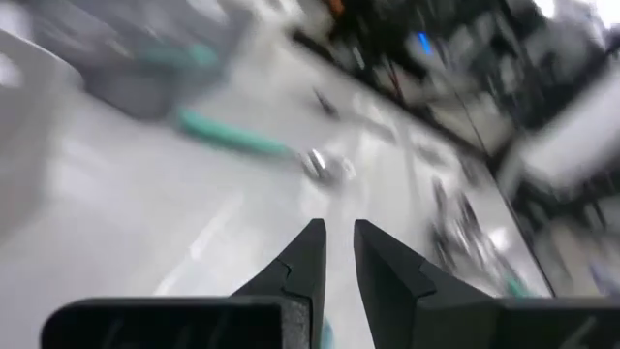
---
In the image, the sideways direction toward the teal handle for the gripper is left.
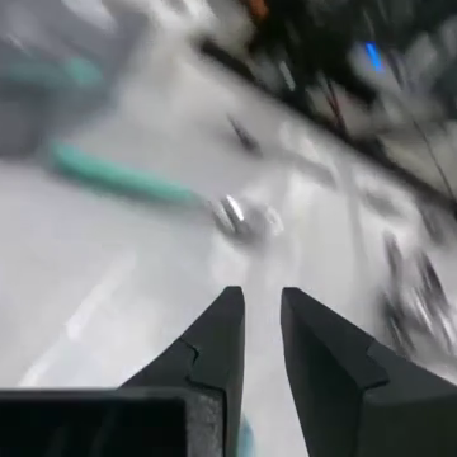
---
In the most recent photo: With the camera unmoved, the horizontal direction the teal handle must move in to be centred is right.
